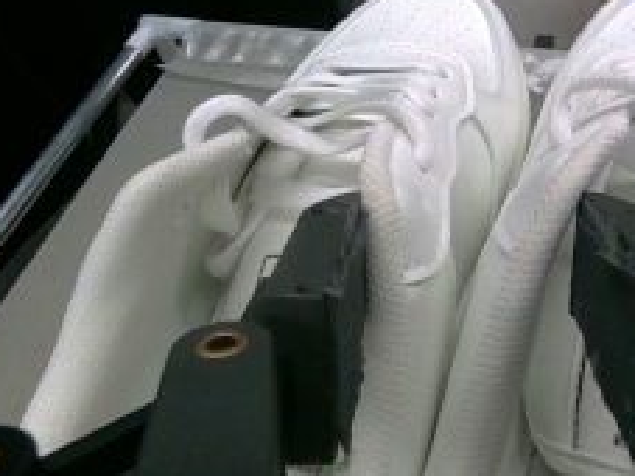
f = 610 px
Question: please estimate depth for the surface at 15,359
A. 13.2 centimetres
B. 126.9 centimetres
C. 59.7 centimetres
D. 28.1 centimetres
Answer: D

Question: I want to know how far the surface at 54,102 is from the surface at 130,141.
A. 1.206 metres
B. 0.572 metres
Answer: A

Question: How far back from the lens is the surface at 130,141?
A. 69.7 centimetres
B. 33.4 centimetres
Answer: B

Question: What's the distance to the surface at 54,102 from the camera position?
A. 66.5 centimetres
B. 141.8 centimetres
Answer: B

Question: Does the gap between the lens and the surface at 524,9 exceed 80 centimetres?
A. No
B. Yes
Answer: B

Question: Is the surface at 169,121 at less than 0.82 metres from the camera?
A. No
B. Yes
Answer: B

